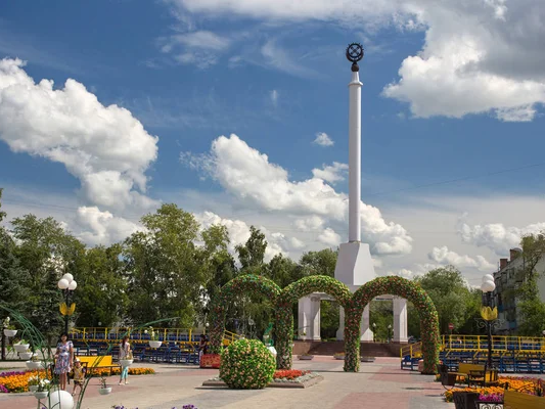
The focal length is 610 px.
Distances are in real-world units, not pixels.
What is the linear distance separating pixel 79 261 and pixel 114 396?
156 feet

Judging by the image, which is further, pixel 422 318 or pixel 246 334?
pixel 246 334

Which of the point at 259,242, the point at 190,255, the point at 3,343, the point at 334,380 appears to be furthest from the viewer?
the point at 259,242

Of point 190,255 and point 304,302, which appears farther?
point 190,255

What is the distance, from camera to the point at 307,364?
34.2 metres

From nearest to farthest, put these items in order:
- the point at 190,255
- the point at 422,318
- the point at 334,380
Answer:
the point at 334,380 < the point at 422,318 < the point at 190,255

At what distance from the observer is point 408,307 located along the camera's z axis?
258 feet

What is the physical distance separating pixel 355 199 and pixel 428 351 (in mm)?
21824

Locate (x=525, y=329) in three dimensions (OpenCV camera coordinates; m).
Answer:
(22.79, 11.31, 55.45)

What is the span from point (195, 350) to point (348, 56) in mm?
27531

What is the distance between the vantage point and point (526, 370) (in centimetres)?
3138

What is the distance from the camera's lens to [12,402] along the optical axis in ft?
50.4

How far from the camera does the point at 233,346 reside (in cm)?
1835

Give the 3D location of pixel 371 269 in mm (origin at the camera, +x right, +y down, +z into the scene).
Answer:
(7580, 4966, 46818)

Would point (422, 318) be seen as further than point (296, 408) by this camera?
Yes

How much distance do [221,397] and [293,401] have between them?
2022 mm

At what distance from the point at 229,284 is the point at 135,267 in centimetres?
3323

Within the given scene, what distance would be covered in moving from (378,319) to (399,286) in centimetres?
5244

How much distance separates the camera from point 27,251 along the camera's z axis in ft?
186

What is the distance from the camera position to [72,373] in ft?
64.8

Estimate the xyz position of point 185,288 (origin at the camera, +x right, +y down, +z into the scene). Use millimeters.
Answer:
(-8207, 7966, 57588)

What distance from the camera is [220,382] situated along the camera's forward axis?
19792mm

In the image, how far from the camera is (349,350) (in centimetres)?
2806
